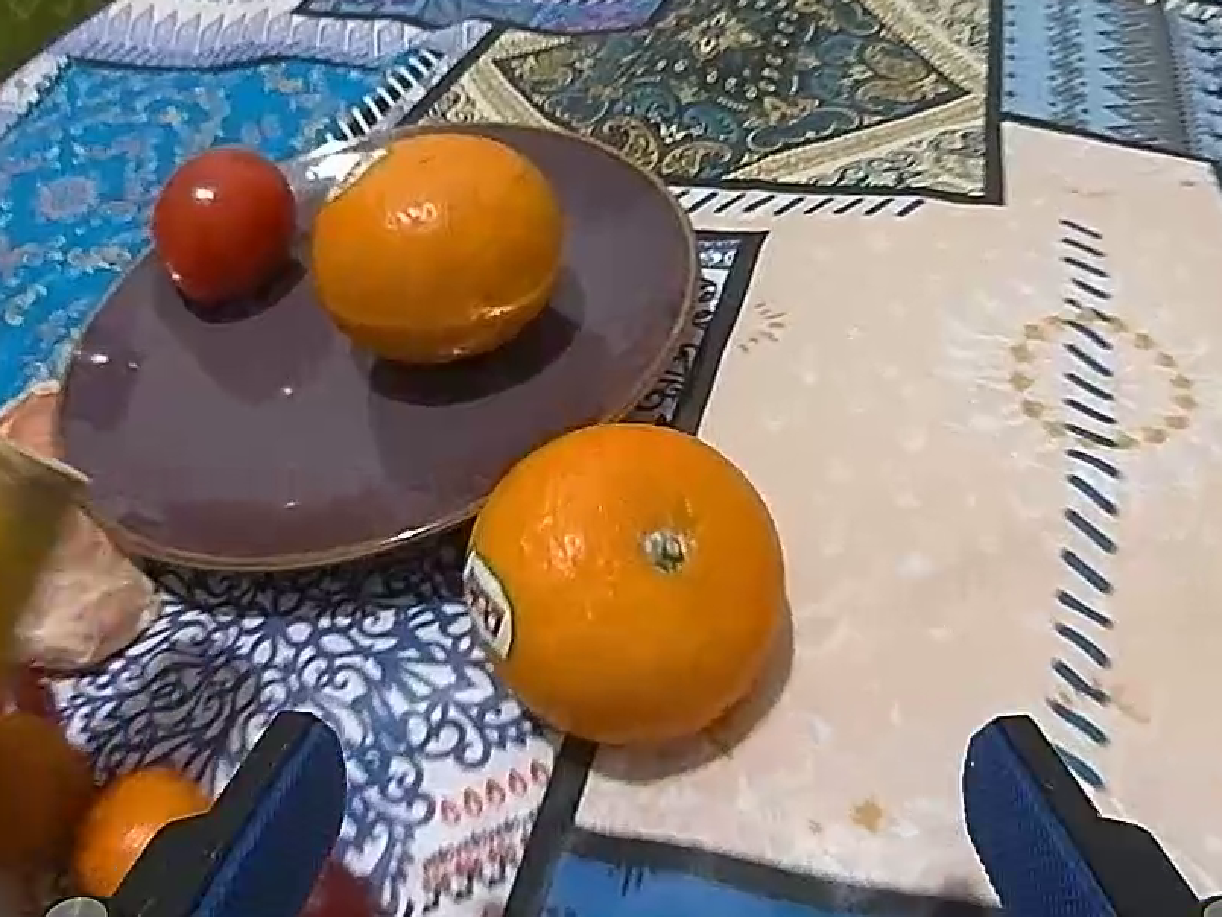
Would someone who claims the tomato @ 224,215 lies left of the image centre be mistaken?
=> no
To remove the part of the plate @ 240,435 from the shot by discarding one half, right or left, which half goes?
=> left
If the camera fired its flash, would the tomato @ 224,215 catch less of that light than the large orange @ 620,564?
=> yes
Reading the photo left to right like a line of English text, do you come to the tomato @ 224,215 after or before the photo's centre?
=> before
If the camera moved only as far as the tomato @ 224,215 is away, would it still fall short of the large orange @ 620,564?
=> no
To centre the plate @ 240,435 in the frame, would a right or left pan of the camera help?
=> left
